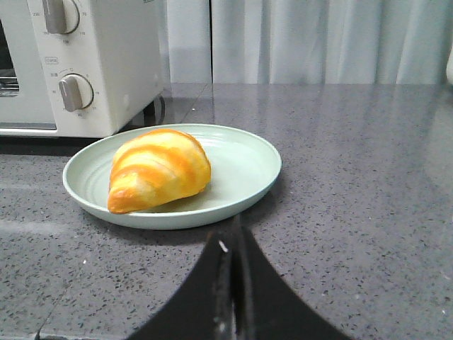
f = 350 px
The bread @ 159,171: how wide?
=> Close to 8.0cm.
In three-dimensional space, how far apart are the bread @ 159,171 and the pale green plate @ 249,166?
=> Close to 12.7cm.
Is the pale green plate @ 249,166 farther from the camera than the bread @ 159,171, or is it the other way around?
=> That would be the pale green plate.
